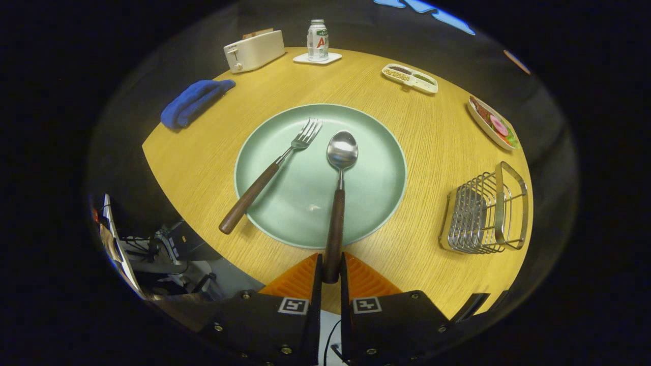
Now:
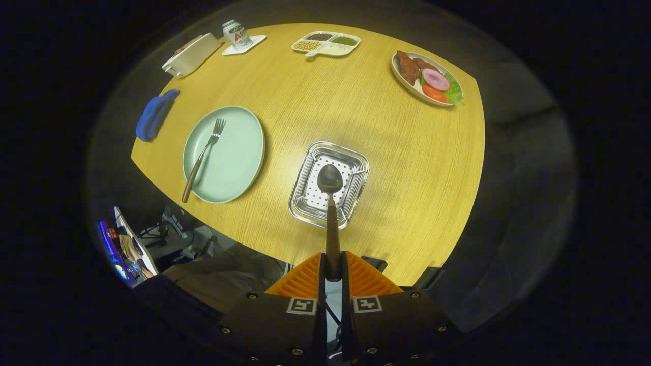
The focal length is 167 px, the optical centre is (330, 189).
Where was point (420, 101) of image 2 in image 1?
[491, 142]
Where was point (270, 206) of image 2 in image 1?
[397, 252]
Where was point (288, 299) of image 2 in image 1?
on the gripper
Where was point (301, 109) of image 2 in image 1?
[421, 134]
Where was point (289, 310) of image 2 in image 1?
on the gripper
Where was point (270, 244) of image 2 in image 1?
hidden
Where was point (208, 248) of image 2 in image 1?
[204, 285]
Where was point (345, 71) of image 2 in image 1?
[440, 109]
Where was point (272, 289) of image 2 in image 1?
on the gripper
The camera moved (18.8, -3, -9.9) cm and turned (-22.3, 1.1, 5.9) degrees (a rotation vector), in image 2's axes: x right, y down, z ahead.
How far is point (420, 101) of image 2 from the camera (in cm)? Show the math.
Match in image 1: (491, 142)
Lens distortion: too large to triangulate
Depth ≈ 27.2 cm
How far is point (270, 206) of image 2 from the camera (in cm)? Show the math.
Match in image 1: (397, 252)
Lens distortion: too large to triangulate
Depth ≈ 28.8 cm
